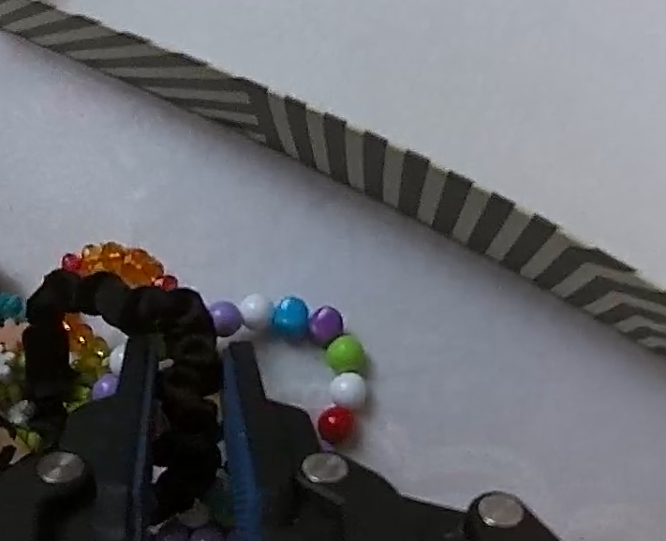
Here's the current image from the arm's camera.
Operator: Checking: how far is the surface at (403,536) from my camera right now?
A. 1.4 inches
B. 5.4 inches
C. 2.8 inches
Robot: C
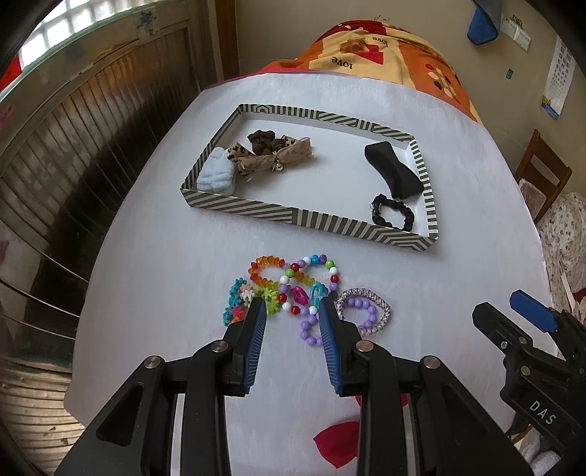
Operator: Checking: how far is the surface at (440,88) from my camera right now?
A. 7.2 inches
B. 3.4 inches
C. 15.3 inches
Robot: C
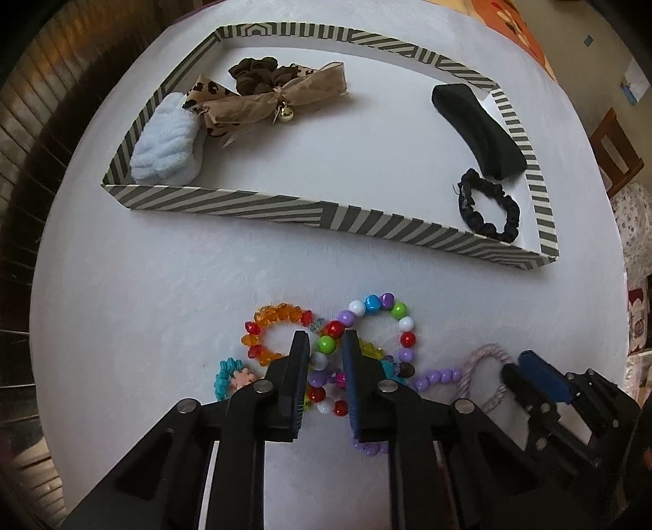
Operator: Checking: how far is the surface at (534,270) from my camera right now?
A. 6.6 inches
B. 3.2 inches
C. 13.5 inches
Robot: A
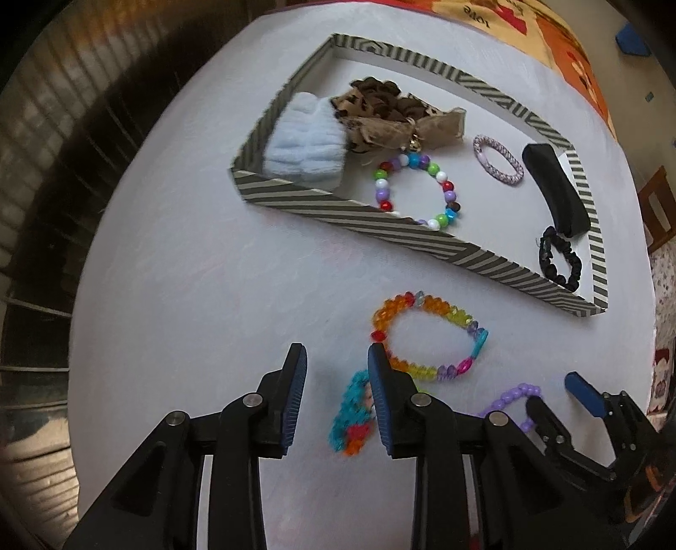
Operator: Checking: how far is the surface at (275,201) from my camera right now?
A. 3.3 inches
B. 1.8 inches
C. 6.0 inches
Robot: C
